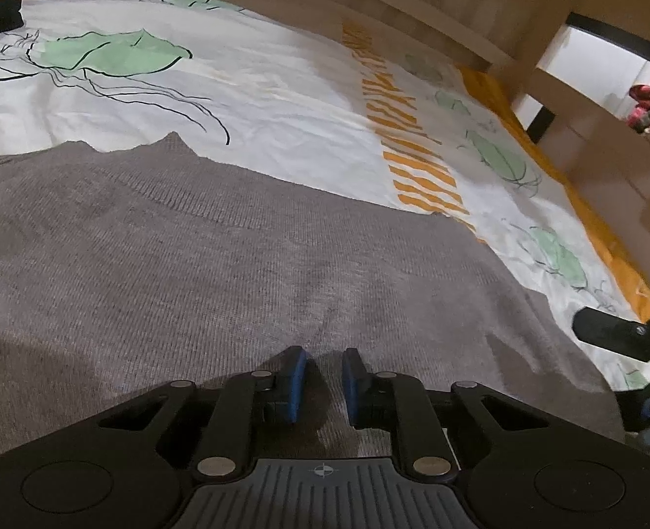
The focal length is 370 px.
Which is farther out, the bed seen at (278, 95) or the surface at (347, 181)? the bed seen at (278, 95)
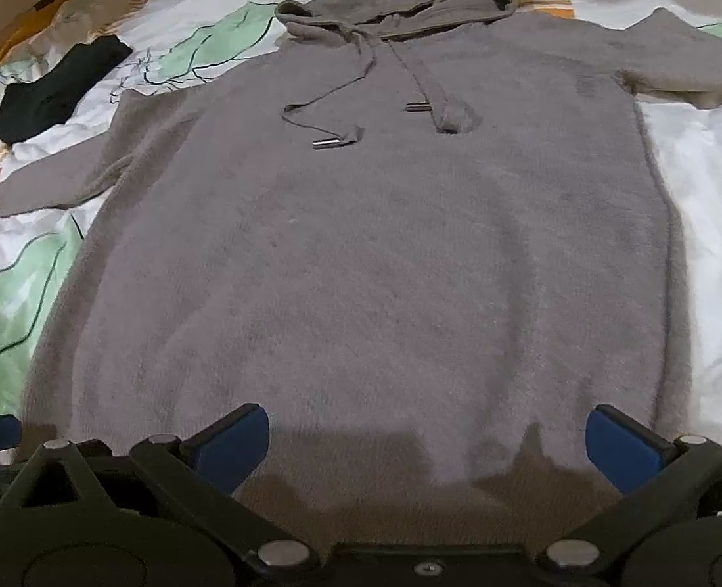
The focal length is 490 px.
Which is farther out, the long grey knitted hoodie seen at (385, 259) or the surface at (581, 403)? the long grey knitted hoodie seen at (385, 259)
